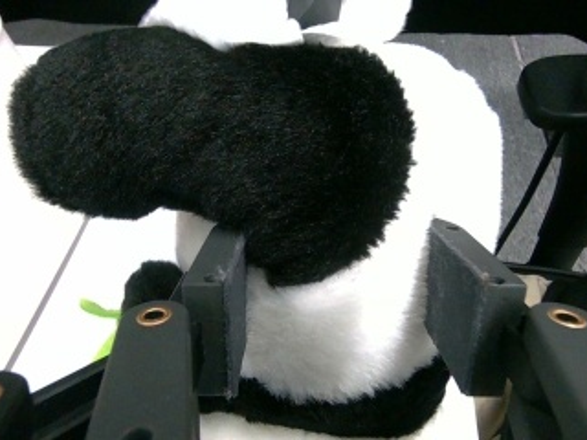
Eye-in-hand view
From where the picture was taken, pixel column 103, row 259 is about 12 in away.
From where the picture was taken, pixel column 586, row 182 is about 16 in away.
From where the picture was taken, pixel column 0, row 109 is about 9 in away.
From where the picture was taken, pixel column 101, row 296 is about 11 in away.
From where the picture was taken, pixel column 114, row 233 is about 13 in away.
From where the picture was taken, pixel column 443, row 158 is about 5 in away.
